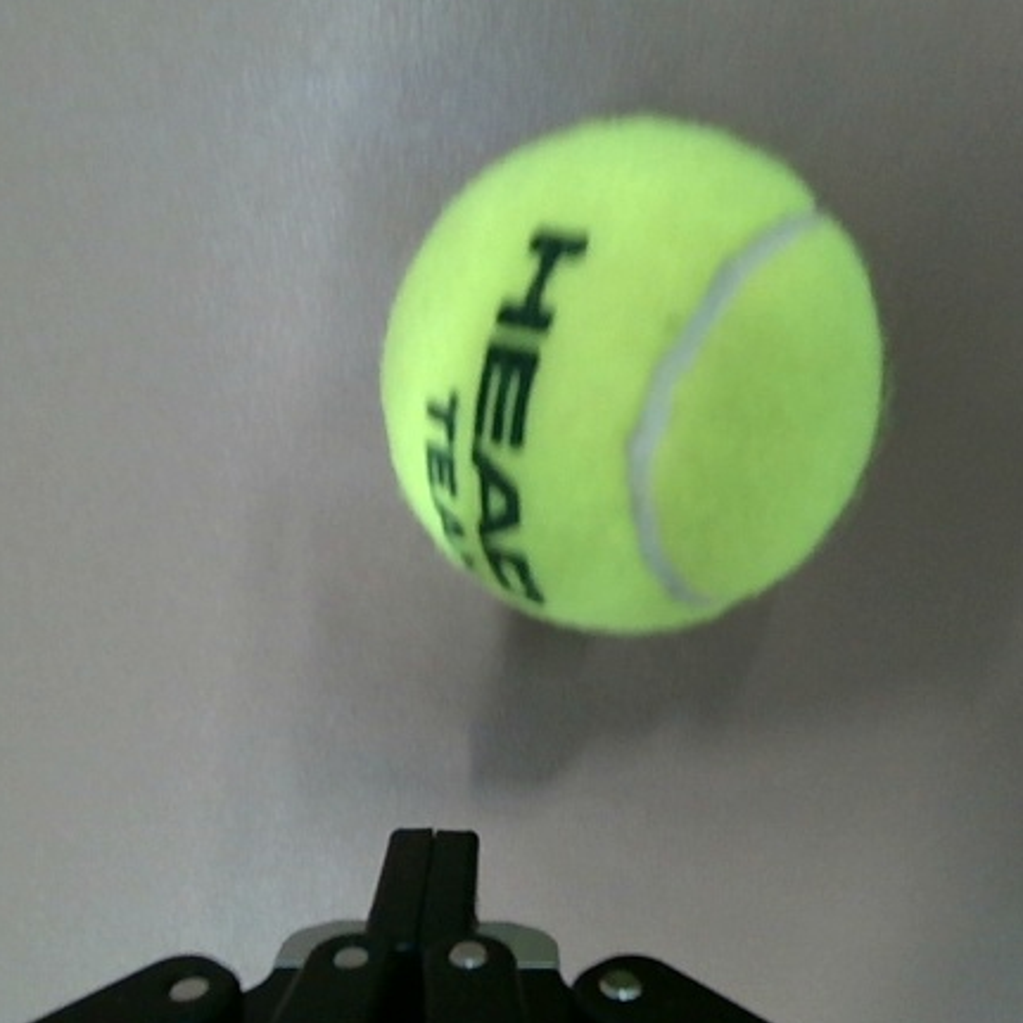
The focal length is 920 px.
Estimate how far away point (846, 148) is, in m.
0.140
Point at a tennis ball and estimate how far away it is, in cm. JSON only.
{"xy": [637, 373], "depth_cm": 11.1}
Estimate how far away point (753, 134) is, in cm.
14.1
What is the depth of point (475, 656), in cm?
17.0
